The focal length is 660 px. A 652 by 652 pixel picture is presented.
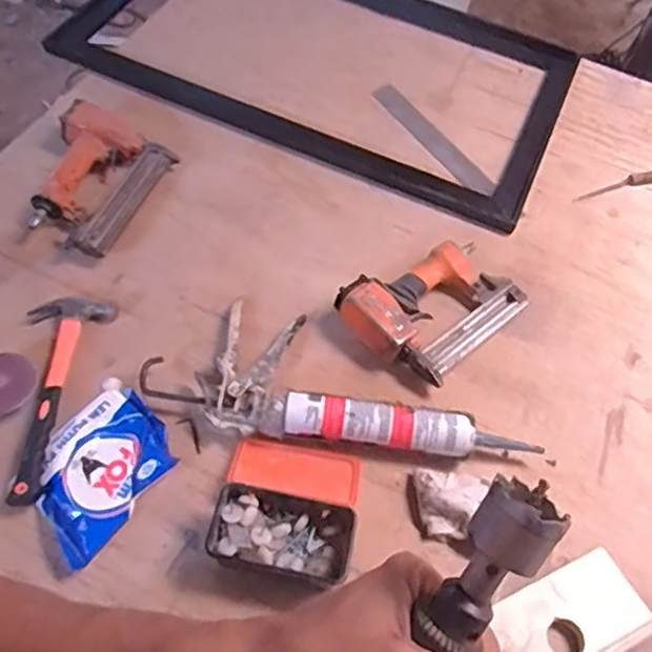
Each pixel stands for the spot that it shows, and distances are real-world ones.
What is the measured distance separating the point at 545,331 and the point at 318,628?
2.299ft

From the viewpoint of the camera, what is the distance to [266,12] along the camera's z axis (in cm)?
118.0

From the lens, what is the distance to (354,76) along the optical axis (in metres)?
1.115

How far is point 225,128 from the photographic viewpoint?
1.034 meters

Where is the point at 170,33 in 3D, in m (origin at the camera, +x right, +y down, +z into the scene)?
(-0.264, -0.498, 1.115)

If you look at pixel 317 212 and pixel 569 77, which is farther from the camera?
pixel 569 77

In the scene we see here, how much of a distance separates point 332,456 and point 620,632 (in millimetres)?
345

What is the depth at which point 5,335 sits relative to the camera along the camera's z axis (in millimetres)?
809

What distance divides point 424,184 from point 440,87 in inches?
9.12

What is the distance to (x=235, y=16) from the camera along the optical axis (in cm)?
115.7

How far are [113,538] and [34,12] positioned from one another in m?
2.246

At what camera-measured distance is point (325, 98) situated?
108.5cm

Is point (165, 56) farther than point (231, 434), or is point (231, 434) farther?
point (165, 56)

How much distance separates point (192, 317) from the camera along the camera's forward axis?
0.850 m

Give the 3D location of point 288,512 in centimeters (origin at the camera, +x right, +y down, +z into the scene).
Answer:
(-3.9, 19.6, 68.9)

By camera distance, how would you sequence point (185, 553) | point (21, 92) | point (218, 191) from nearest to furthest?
point (185, 553), point (218, 191), point (21, 92)

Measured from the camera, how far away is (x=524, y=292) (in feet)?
2.957

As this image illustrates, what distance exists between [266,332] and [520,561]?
0.609 m

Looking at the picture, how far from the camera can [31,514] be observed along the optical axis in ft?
2.286

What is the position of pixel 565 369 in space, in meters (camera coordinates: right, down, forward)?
(0.316, 0.058, 0.865)

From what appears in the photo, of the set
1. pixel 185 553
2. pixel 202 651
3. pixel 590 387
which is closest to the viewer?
pixel 202 651

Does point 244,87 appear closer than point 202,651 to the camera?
No

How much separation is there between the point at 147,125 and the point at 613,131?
75.1 cm
